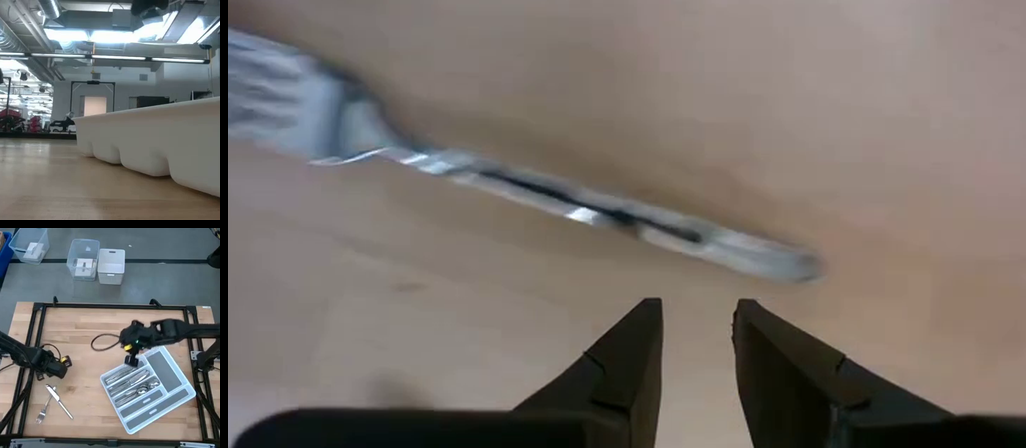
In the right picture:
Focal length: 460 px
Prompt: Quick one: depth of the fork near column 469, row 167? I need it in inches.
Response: 4.5 in.

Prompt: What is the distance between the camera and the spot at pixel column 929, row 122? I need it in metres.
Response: Around 0.127 m.

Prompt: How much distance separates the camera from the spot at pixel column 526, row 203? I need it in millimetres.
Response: The spot at pixel column 526, row 203 sits about 119 mm away.

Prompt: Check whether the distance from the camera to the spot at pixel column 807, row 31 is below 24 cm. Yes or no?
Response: Yes

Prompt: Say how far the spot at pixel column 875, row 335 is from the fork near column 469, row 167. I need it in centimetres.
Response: Roughly 13.6 cm in a straight line.

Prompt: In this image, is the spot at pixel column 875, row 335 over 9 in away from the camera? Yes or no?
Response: No

